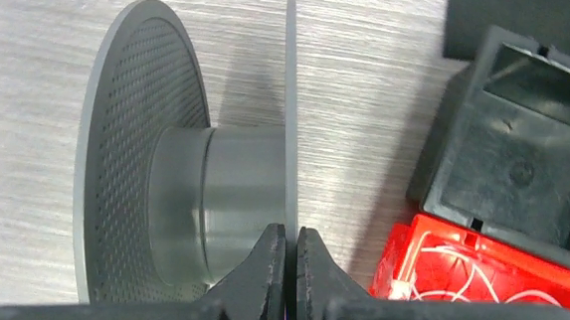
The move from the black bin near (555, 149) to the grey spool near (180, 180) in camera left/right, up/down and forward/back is 9.9 inches to the left, 1.0 inches down and 5.9 inches back.
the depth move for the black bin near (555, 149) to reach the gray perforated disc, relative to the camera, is closer
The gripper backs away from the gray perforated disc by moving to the right.
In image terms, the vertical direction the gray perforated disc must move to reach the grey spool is down.
